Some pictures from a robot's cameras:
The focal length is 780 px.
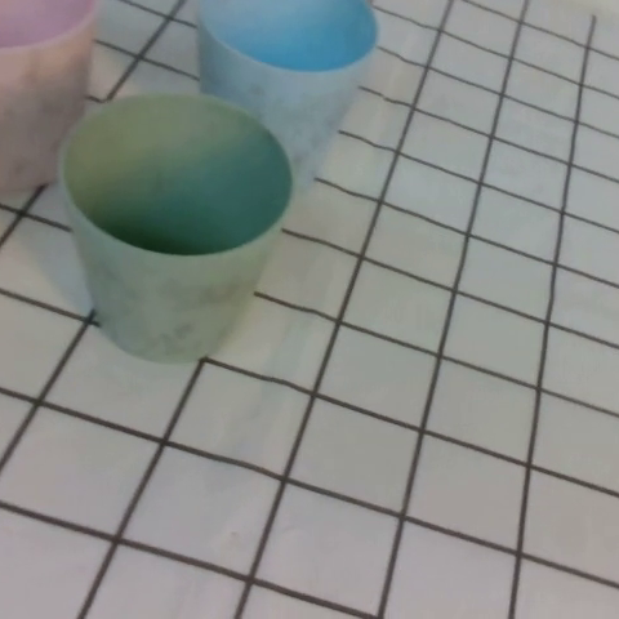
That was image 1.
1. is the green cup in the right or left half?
left
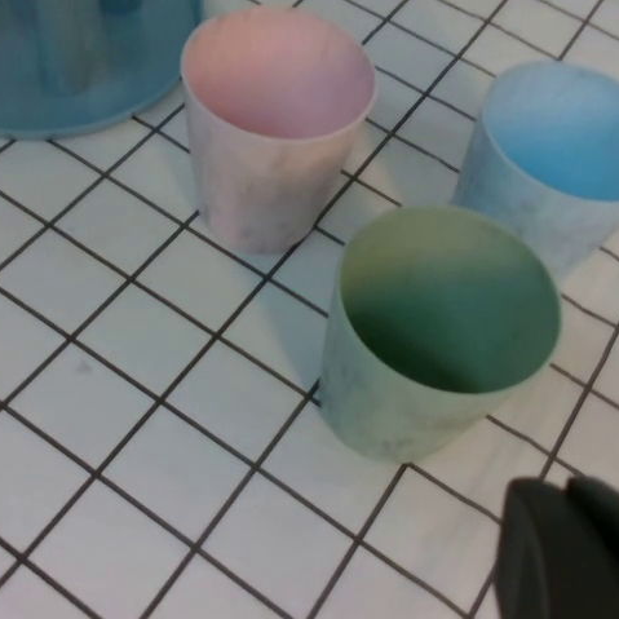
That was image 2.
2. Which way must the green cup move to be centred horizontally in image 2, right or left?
left
